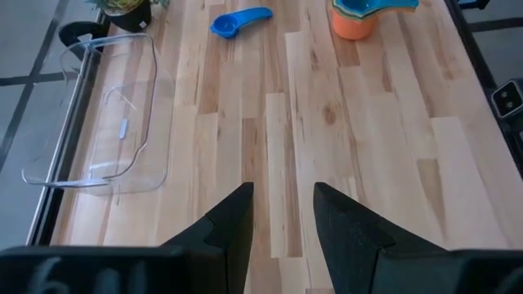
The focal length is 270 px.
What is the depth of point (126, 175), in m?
0.460
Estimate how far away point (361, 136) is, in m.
0.431
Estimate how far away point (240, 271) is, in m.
0.076
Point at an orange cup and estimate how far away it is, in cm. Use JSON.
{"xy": [353, 29], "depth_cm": 48.5}
